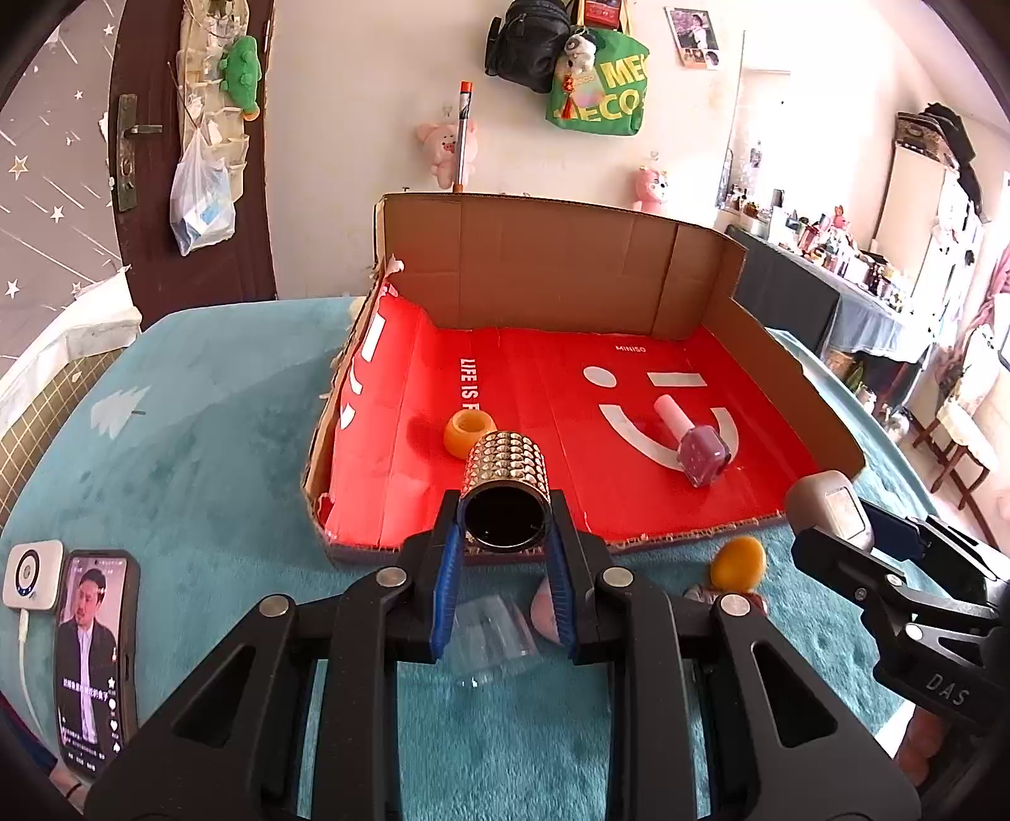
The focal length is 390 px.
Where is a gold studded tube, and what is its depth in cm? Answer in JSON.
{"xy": [513, 460], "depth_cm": 11.1}
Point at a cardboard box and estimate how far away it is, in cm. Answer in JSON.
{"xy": [485, 261], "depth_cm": 34.8}
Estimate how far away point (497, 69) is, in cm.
87.9
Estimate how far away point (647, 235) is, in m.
0.340
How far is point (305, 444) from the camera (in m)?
0.253
